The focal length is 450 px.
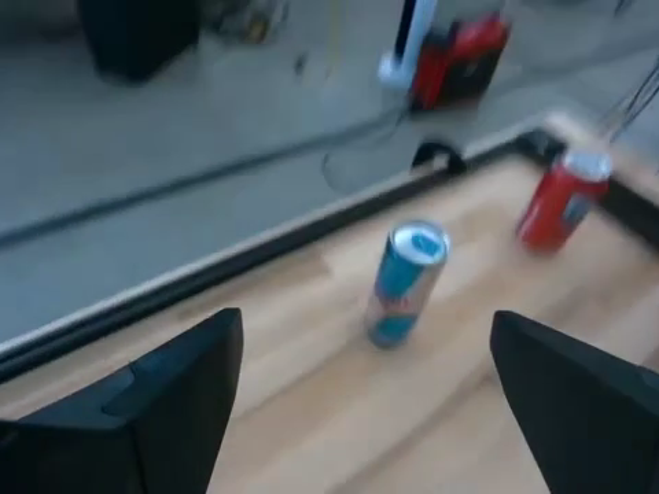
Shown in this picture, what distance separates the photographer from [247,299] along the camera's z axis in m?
0.464

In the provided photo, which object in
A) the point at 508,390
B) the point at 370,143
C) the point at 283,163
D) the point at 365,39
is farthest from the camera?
the point at 365,39

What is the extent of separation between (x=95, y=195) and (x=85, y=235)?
0.648 feet

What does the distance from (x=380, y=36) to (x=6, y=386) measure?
2.851m

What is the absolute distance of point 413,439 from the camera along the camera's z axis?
388mm

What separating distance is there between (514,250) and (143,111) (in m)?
1.883

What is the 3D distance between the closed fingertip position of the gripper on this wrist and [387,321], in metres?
0.310

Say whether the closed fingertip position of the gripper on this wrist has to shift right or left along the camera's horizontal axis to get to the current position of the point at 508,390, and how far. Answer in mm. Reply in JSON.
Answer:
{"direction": "right", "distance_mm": 30}

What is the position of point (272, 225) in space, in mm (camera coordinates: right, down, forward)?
(-207, -77, 1618)

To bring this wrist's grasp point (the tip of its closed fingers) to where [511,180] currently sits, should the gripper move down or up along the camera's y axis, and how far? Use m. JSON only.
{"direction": "up", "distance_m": 0.118}

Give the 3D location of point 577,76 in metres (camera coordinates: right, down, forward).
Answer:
(1.503, -1.037, 2.691)

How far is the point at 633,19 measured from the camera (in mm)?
3439

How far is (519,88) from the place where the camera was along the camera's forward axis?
8.262 ft

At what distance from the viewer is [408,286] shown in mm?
368

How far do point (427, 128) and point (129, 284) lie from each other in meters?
1.509

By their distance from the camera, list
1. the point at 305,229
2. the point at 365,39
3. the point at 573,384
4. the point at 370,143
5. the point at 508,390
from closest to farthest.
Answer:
the point at 573,384
the point at 508,390
the point at 305,229
the point at 370,143
the point at 365,39

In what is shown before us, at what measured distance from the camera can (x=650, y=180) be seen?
0.688 meters

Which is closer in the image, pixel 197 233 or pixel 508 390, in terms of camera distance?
pixel 508 390

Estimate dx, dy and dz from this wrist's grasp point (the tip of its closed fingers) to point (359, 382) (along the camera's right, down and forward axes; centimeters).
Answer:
(1.8, 10.7, 30.8)

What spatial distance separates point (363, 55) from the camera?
258.1 centimetres

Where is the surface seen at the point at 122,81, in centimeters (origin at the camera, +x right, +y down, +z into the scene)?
(-99.4, -79.5, 212.8)

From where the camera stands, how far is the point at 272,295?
0.471m

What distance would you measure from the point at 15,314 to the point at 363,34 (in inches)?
94.33

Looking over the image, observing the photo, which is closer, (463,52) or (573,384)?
(573,384)

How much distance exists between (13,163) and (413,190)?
1.725 metres

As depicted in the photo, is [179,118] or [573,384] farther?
[179,118]

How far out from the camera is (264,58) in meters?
2.429
